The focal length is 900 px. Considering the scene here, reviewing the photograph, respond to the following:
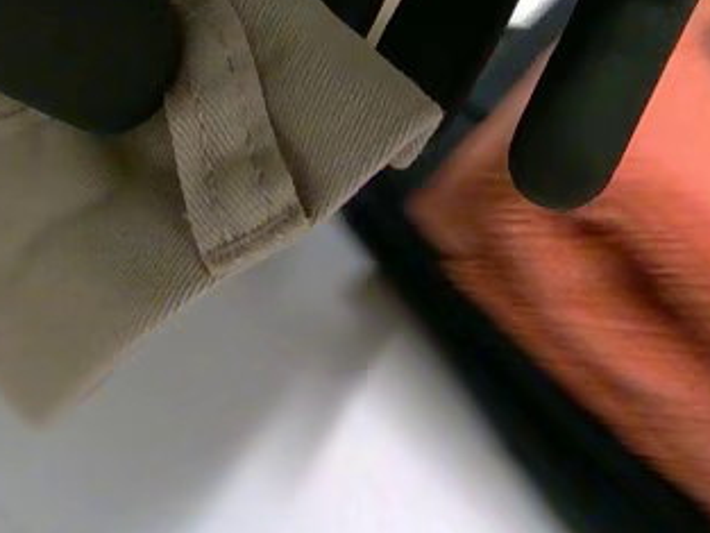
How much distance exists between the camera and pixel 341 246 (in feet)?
0.754

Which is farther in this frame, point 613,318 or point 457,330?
point 457,330

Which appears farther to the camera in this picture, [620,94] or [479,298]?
[479,298]

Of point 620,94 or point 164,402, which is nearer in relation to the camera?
point 620,94

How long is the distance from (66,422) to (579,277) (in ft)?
0.303

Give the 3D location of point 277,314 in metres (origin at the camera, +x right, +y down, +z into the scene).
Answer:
(-0.017, 0.010, 0.202)

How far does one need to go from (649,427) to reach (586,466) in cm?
4.5

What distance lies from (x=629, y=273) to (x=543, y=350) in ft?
0.109

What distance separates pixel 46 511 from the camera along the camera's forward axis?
14.3 cm

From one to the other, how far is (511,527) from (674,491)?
37 millimetres

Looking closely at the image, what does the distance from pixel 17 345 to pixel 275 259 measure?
8.2 centimetres

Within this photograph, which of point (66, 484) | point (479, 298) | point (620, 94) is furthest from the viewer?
point (479, 298)

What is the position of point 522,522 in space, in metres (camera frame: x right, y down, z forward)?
(0.039, 0.059, 0.217)

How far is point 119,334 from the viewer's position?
0.440 ft

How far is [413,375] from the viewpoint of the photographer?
220 mm

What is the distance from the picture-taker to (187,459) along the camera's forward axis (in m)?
0.166

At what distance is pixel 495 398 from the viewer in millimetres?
228

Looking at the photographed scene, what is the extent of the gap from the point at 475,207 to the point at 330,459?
0.060 m

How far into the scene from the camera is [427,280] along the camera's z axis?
222mm

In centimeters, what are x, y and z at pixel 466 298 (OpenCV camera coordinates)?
(2.6, 0.7, 21.5)

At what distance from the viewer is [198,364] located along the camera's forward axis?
0.179 metres

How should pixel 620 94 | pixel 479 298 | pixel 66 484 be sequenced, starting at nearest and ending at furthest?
1. pixel 620 94
2. pixel 66 484
3. pixel 479 298

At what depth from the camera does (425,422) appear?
8.42 inches
